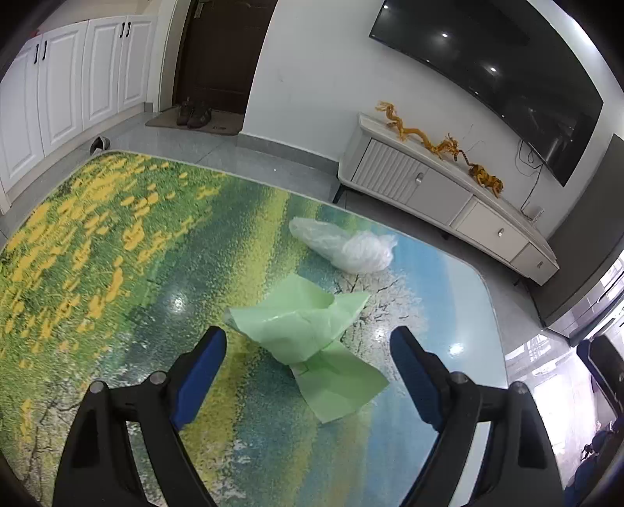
the surface at (x=392, y=397) depth from viewpoint ... 14.2 cm
the surface at (x=201, y=123) depth from viewpoint ... 131.1 cm
the surface at (x=222, y=93) depth from viewpoint ... 150.1 cm
the surface at (x=347, y=377) depth from viewpoint ... 11.6 cm
the surface at (x=294, y=340) depth from viewpoint ... 11.2 cm
the surface at (x=310, y=182) depth from viewpoint ... 119.2 cm
range to the surface at (x=208, y=128) ... 134.1 cm
straight-line distance the surface at (x=392, y=397) to the surface at (x=310, y=182) ... 117.0 cm
